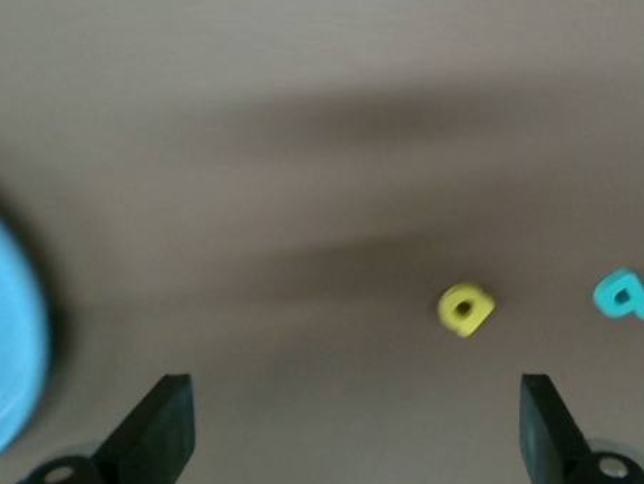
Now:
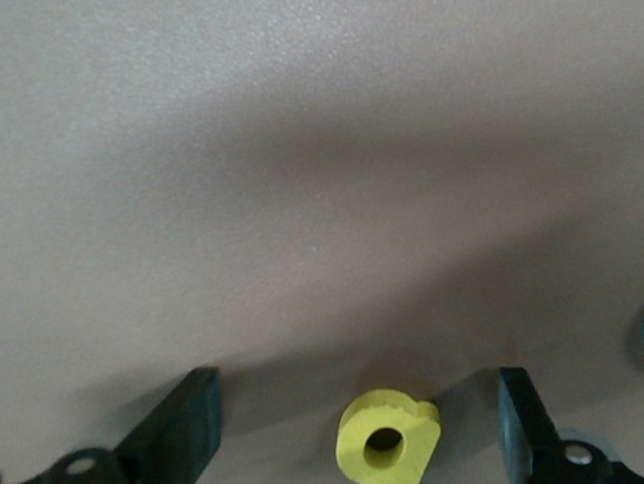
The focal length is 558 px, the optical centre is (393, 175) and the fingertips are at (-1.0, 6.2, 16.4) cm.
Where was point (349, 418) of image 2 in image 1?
[452, 292]
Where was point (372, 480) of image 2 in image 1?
[452, 325]
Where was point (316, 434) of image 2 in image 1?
[430, 297]
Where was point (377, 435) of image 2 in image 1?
[461, 304]
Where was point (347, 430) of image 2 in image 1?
[448, 300]
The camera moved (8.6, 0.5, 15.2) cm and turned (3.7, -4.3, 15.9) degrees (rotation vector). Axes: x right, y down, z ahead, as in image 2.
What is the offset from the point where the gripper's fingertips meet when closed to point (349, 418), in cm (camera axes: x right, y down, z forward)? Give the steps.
Same point in image 1: (452, 292)
Lens distortion: small
With the camera's turn undone = (452, 292) rotated by (-3.7, 4.3, -15.9) degrees = (531, 304)
Shift in x = 531 - 349 = 182 px
Pixels from centre = 531 - 393 = 138 px
Depth = (focal length * move right - pixels from centre * move ahead) / shift = (558 * 8.6 - 138 * 15.2) / 182 = (4798.8 - 2097.6) / 182 = 2701.2 / 182 = 14.8 cm
Right of the camera = (x - centre x) * depth / focal length = (349 - 393) * 14.8 / 558 = -1.2 cm
Down from the camera = (y - centre y) * depth / focal length = (418 - 175) * 14.8 / 558 = 6.4 cm
From the fingertips = (right, down, depth) - fingertips = (-1.2, 6.4, 14.8) - (-1.0, 6.2, 16.4) = (-0.2, 0.2, -1.6) cm
If I closed now, would that point be between the fingertips? yes
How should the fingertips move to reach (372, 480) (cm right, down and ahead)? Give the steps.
Same point in image 1: (452, 325)
Lens distortion: small
With the camera's turn undone = (452, 325) rotated by (-3.7, 4.3, -15.9) degrees = (541, 338)
Shift in x = 541 - 372 = 169 px
Pixels from centre = 541 - 393 = 148 px
Depth = (focal length * move right - pixels from centre * move ahead) / shift = (558 * 8.6 - 148 * 15.2) / 169 = (4798.8 - 2249.6) / 169 = 2549.2 / 169 = 15.1 cm
Right of the camera = (x - centre x) * depth / focal length = (372 - 393) * 15.1 / 558 = -0.6 cm
Down from the camera = (y - centre y) * depth / focal length = (480 - 175) * 15.1 / 558 = 8.3 cm
From the fingertips = (right, down, depth) - fingertips = (-0.6, 8.3, 15.1) - (-1.0, 6.2, 16.4) = (0.4, 2.1, -1.3) cm
If I closed now, would that point be between the fingertips? no
